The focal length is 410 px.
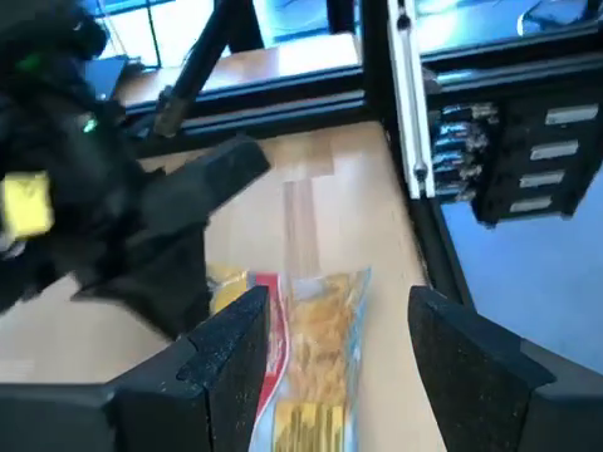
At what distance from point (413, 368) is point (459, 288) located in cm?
6.3

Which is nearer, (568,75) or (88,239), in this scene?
(88,239)

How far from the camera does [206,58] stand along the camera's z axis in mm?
338

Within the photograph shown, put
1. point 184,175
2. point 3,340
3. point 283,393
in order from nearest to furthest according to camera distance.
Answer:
point 184,175 → point 283,393 → point 3,340

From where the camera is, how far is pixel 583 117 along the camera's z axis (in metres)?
0.388

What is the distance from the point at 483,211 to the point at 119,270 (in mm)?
425

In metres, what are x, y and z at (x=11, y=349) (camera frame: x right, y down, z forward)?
(-0.219, 0.094, 0.303)

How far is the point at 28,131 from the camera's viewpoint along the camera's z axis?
0.182 metres

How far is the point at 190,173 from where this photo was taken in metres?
0.168

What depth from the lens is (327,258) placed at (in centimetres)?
31.1

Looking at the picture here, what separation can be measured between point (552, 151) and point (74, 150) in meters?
0.432

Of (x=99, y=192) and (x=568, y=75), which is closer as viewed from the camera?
(x=99, y=192)

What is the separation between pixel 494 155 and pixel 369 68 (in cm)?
17.3

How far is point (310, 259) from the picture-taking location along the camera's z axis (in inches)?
12.27

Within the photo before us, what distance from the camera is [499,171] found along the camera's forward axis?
44.1 cm

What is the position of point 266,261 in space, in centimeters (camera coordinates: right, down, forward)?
(-2.7, 2.8, 31.6)

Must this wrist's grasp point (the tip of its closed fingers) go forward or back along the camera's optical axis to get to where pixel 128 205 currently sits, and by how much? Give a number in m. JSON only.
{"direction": "forward", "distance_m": 0.084}

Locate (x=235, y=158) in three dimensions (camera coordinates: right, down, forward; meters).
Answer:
(-0.028, -0.029, 0.176)

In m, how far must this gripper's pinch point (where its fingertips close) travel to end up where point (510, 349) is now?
0.048

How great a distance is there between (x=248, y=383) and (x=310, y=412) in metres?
0.181

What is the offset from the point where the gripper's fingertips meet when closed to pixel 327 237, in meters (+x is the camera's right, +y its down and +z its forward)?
(0.011, -0.011, 0.213)

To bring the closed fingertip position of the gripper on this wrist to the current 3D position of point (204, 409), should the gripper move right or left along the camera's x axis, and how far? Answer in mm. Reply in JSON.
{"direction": "left", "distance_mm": 24}

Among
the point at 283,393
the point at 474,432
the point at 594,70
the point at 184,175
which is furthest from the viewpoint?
the point at 594,70

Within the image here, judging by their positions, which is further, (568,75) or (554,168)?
(554,168)

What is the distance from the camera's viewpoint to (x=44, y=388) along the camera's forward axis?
0.116 feet

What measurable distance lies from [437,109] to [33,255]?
346mm

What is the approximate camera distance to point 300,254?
0.316 meters
